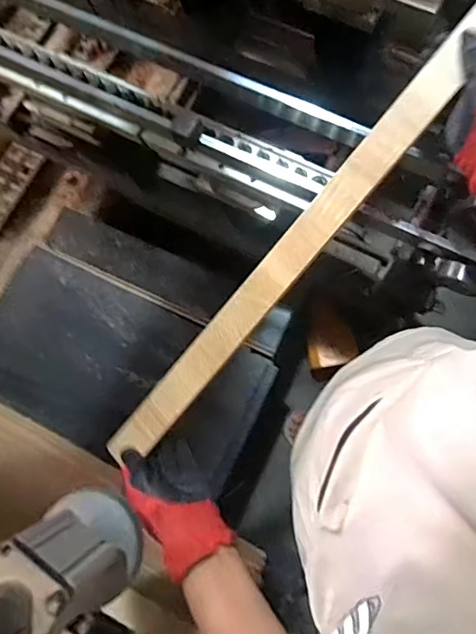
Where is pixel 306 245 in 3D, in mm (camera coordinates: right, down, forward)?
(75, -80, 525)

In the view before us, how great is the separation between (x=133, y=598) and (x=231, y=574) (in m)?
0.315

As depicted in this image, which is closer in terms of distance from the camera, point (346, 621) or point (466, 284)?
point (346, 621)

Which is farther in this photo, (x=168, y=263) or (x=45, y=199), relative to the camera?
(x=45, y=199)

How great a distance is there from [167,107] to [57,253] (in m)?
0.601

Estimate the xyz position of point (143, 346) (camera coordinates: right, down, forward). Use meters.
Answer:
(-0.208, 0.051, 1.214)

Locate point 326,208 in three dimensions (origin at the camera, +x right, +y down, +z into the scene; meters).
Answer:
(0.094, -0.118, 0.510)

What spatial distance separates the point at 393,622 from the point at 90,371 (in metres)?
1.023

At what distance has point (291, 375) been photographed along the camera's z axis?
140.6 cm

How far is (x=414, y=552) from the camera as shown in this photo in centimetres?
30.4

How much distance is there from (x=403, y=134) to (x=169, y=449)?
0.459 m

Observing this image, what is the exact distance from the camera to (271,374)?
3.910 ft

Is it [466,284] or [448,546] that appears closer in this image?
[448,546]

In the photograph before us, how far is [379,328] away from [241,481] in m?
0.539

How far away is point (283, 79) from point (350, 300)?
0.579 metres

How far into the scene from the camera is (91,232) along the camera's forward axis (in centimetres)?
125.1

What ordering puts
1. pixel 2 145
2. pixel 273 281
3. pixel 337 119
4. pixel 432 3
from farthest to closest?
pixel 2 145, pixel 432 3, pixel 337 119, pixel 273 281

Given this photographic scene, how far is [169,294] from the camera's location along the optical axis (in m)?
1.275

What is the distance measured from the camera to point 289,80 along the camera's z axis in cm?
110.4

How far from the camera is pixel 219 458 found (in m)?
1.166

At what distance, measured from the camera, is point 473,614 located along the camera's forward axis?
233 mm

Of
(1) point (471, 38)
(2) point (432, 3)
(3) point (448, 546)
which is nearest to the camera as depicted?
(3) point (448, 546)

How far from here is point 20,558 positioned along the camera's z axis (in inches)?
16.49
